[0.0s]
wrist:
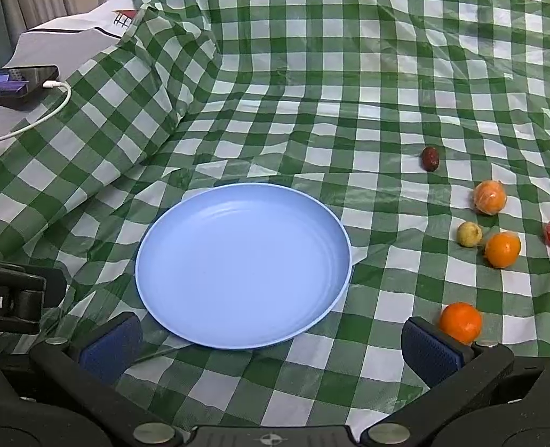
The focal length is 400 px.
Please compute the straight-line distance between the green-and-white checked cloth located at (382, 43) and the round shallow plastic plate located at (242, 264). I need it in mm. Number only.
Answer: 446
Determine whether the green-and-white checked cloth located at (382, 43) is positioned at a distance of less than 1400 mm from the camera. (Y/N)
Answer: Y
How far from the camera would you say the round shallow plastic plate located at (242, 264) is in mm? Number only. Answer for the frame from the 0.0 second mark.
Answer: 379
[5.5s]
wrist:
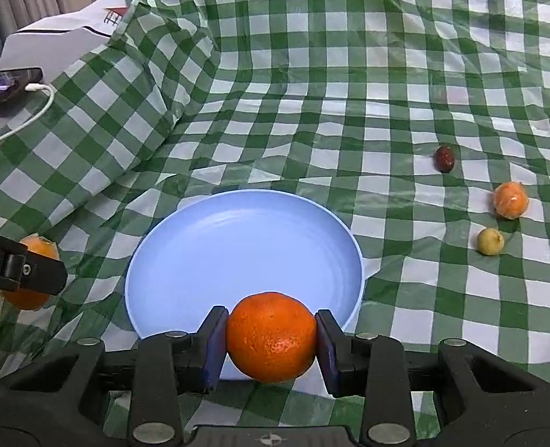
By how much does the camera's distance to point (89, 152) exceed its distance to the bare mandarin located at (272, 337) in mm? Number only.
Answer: 268
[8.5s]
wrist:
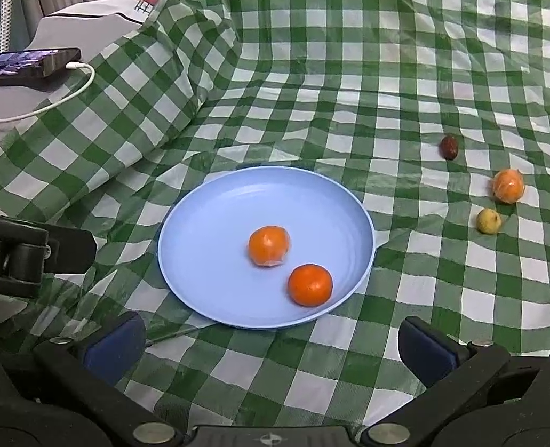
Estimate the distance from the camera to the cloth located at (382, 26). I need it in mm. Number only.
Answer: 589
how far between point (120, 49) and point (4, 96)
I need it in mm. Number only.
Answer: 171
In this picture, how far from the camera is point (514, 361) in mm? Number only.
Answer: 80
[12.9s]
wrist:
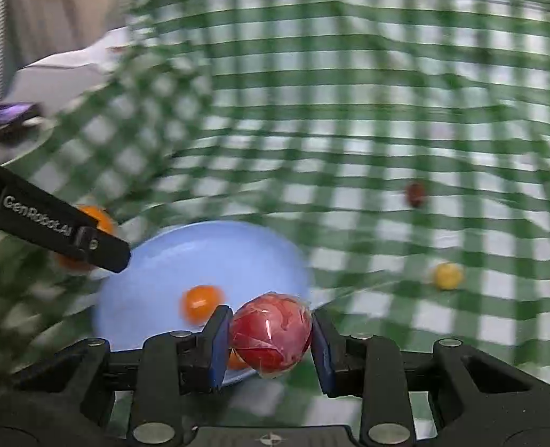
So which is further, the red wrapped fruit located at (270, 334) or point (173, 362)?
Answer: red wrapped fruit located at (270, 334)
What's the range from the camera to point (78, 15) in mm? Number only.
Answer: 950
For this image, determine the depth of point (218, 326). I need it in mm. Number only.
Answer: 122
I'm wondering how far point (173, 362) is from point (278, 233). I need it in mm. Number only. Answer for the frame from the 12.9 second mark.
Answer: 353
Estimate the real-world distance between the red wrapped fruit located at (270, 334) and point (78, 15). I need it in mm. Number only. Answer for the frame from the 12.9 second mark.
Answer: 1191
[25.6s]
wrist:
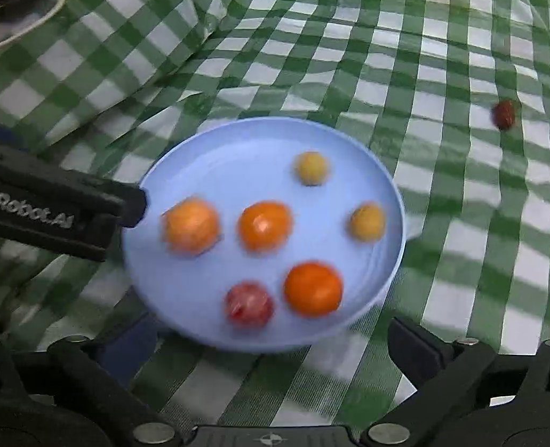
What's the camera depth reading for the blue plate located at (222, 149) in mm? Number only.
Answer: 334
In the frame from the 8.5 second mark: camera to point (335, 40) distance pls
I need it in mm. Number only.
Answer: 616
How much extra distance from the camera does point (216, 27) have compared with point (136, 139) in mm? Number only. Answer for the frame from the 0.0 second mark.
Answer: 165
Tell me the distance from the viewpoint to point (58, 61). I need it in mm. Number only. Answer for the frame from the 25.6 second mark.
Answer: 303
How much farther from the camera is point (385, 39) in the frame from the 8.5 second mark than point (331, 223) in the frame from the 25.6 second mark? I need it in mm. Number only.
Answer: 302
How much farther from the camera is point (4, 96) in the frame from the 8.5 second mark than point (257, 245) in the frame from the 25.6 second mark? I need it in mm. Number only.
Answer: 80
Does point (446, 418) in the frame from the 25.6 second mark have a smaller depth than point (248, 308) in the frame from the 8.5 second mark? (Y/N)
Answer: Y
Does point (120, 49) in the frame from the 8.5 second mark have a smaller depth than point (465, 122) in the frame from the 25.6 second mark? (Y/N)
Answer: N
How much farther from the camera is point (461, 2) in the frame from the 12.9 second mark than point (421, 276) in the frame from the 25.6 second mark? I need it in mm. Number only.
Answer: 252
